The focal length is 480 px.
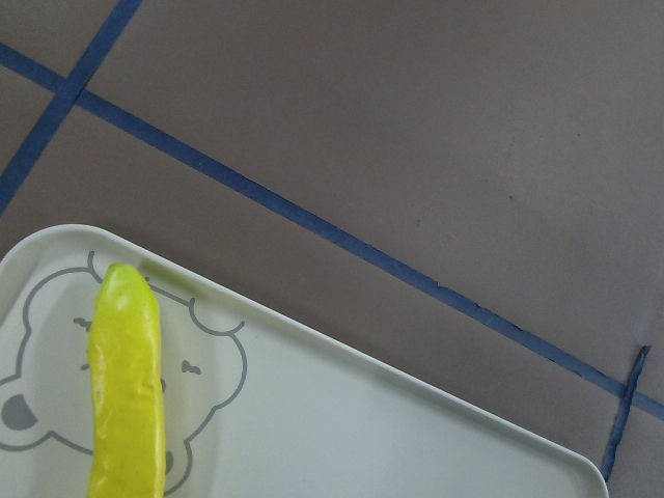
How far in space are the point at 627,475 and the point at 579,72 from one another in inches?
11.37

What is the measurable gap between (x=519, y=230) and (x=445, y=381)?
0.112m

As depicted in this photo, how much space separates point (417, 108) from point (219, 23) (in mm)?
130

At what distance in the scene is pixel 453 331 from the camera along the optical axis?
0.989ft

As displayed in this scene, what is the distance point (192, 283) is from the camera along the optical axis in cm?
25.4

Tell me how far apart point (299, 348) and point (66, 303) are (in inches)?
4.73

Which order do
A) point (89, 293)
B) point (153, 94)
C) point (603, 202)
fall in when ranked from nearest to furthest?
1. point (89, 293)
2. point (153, 94)
3. point (603, 202)

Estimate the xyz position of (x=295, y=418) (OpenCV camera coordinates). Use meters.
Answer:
(-0.020, 0.092, 0.265)

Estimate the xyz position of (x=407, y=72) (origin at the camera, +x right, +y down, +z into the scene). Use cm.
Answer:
(4.8, -11.6, 31.1)

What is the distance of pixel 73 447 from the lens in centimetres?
23.3

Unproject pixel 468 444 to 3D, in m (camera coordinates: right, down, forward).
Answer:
(0.083, 0.118, 0.295)

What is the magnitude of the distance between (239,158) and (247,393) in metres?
0.130

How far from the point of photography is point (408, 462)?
0.926ft

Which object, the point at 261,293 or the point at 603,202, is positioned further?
the point at 603,202

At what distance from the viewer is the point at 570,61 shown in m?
0.353

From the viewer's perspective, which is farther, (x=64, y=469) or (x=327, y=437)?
(x=327, y=437)

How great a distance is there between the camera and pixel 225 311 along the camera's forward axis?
0.852 ft

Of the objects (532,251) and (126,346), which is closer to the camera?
(126,346)

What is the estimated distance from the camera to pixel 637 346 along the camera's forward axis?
1.131ft

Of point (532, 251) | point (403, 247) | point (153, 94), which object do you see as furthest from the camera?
point (532, 251)

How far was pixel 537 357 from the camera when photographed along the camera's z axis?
12.53 inches

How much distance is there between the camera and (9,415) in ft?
0.740

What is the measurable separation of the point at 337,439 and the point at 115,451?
116 millimetres
